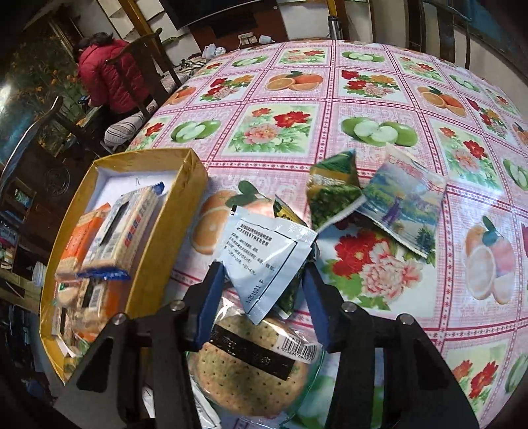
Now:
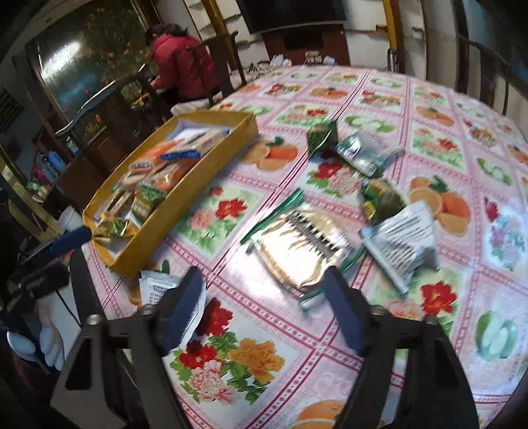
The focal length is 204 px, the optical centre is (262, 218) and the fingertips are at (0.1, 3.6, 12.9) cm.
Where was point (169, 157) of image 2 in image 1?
[89, 275]
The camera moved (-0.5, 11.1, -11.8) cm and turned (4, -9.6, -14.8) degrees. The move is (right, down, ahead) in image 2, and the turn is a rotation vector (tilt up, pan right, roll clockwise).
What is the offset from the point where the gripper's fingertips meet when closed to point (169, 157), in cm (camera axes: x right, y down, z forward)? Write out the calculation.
Match in image 1: (89, 275)
Lens distortion: too large to triangulate
Estimated depth ≈ 27.0 cm
Right of the camera ≈ -13.7 cm
Down from the camera ≈ -8.9 cm
From the fingertips = (right, down, depth) − fingertips = (-13.7, -8.9, 27.0) − (0.1, 3.6, 12.9) = (-13.8, -12.5, 14.1) cm
Between the fingers? no
